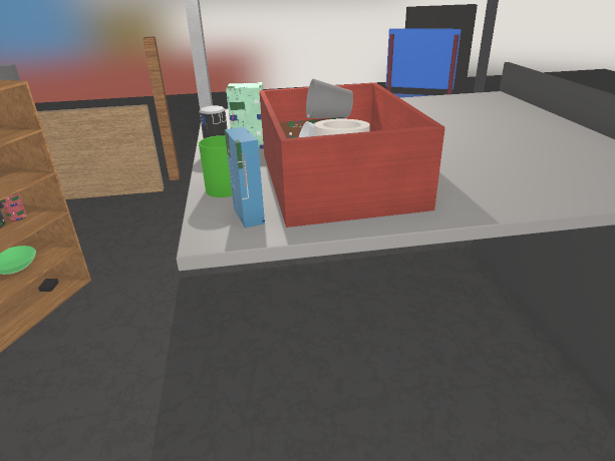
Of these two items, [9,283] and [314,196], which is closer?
[314,196]

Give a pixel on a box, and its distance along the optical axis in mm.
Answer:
(245, 175), 815 mm

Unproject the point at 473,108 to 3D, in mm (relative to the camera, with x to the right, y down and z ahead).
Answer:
(567, -418, 1554)

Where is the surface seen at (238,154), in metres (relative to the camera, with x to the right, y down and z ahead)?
(-0.121, -0.132, 0.792)

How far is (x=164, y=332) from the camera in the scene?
1702mm

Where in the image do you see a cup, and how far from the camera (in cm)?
(328,100), 105.0 cm

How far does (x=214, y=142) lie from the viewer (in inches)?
39.49

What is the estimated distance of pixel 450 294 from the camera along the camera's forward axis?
185.6 cm

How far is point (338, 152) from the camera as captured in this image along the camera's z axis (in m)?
0.81

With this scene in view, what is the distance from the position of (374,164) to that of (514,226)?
0.29m

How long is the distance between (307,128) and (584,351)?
115.5 centimetres

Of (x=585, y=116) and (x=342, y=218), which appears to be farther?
(x=585, y=116)

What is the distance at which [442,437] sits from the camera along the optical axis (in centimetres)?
128.9

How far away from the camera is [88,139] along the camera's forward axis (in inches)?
102.19

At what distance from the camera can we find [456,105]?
1.59 m

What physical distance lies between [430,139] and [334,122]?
20.9 cm

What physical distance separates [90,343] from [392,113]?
1.35m

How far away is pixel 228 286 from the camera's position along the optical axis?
194.4cm
